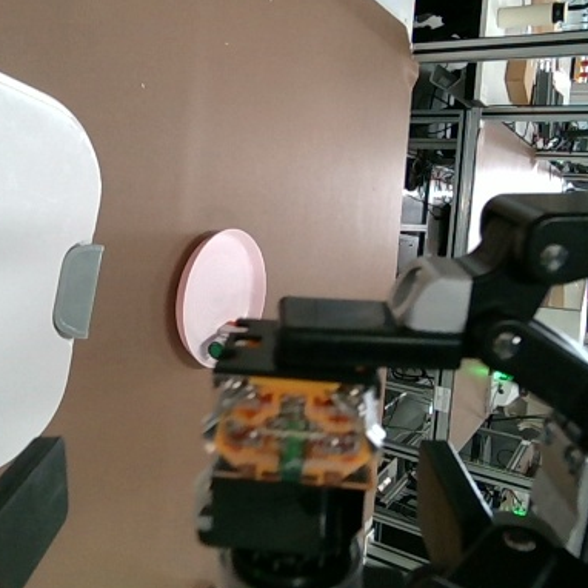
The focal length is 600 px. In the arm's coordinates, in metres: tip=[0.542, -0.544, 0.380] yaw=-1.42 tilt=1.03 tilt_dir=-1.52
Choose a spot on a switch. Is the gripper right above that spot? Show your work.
Switch: pixel (293, 433)
Spot straight below the gripper: (241, 472)
Error right in the image ≈ 0.002 m
Error up in the image ≈ 0.015 m
Image right, in the arm's axes = (cos(yaw), sin(yaw)) = (cos(-1.42), sin(-1.42)) = (0.150, -0.989)
Image up, in the arm's axes = (-sin(yaw), cos(yaw)) = (0.989, 0.150)
Move = error right × image right + error up × image up = 0.002 × (0.150, -0.989) + 0.015 × (0.989, 0.150) = (0.015, 0.000) m
Target = tip + move = (0.542, -0.544) + (0.015, 0.000) = (0.557, -0.544) m
Length of the move = √(0.015² + 0.000²) = 0.015 m
Lined up (within 0.02 m)? 0.015 < 0.02, so yes
